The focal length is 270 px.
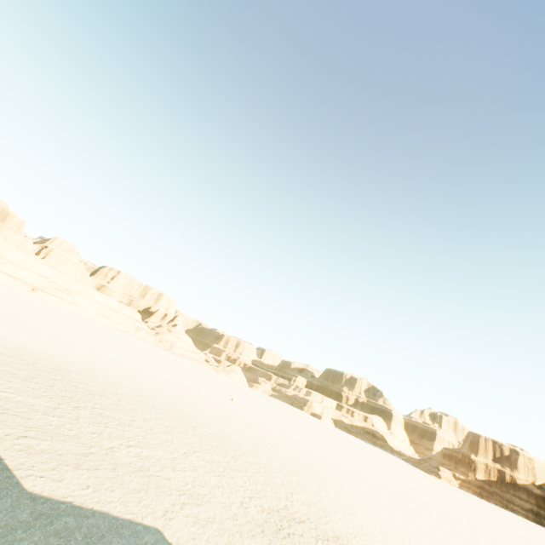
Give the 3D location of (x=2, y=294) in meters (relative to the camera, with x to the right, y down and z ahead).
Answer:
(-42.14, 3.38, 42.47)

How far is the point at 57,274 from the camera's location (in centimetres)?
7512

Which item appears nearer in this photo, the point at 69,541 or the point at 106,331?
the point at 69,541

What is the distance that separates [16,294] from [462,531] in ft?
243

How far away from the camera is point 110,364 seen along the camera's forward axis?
25781 mm

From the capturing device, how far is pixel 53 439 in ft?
28.7

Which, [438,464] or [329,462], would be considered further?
[438,464]

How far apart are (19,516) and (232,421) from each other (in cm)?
2106

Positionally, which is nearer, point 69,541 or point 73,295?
point 69,541

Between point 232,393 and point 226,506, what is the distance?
147 ft

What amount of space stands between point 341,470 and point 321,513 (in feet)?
49.1

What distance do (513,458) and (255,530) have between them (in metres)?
96.4

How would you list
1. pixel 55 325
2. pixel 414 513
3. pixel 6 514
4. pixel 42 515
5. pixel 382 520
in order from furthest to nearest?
pixel 55 325, pixel 414 513, pixel 382 520, pixel 42 515, pixel 6 514

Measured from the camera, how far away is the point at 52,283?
235 feet

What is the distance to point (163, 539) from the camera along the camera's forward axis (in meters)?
6.62

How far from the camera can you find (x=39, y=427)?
30.0ft

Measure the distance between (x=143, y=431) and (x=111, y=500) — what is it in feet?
20.5

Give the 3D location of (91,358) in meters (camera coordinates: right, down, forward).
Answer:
(-16.07, 7.68, 24.20)

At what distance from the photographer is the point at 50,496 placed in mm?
6352

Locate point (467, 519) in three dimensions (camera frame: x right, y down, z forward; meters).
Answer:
(21.14, 26.88, 29.61)

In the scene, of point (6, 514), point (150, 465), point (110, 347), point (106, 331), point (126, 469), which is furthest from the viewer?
point (106, 331)

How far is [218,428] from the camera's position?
1991 centimetres

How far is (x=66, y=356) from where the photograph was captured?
20938mm
